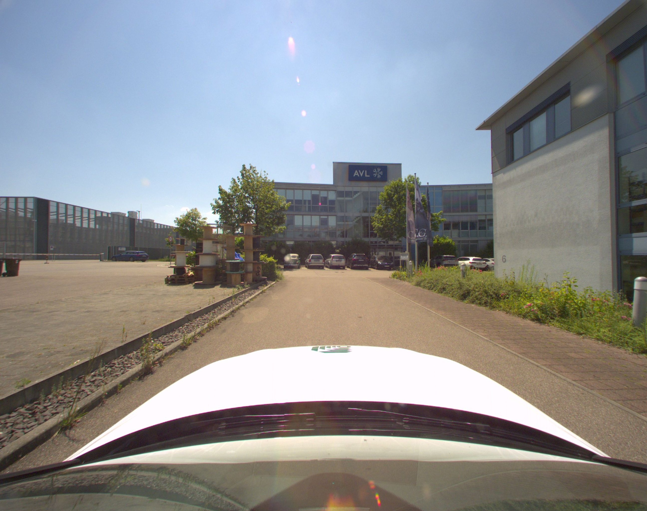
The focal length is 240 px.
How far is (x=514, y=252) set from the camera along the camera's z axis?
484 inches

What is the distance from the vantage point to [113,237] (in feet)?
158

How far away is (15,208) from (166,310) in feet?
166

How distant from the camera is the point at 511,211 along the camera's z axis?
12.5m

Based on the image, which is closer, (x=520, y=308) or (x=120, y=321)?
(x=120, y=321)

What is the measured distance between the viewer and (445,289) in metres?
9.29

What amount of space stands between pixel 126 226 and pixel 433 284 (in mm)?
63087

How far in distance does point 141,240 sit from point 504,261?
222ft

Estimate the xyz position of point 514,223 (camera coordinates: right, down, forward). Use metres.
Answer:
(9.46, -1.55, 12.31)

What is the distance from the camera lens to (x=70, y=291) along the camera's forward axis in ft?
28.1

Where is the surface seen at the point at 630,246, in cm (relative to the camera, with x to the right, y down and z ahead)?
(958, -24, 766)

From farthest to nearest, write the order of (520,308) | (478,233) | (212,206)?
(478,233)
(212,206)
(520,308)

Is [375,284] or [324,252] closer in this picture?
[375,284]

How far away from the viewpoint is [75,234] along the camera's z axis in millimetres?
40468

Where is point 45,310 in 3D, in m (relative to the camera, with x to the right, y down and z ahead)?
(-6.76, 1.34, 5.80)

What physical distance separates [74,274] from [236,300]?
46.6ft

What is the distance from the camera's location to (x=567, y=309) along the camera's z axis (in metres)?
5.12

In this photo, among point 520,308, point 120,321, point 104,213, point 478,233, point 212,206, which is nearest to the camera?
point 120,321

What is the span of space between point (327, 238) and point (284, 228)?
8.43 m

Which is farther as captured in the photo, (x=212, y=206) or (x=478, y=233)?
(x=478, y=233)

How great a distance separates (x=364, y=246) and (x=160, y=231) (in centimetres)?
5701

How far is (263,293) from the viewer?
9.61 m

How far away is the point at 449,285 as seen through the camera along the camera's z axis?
9.35 meters
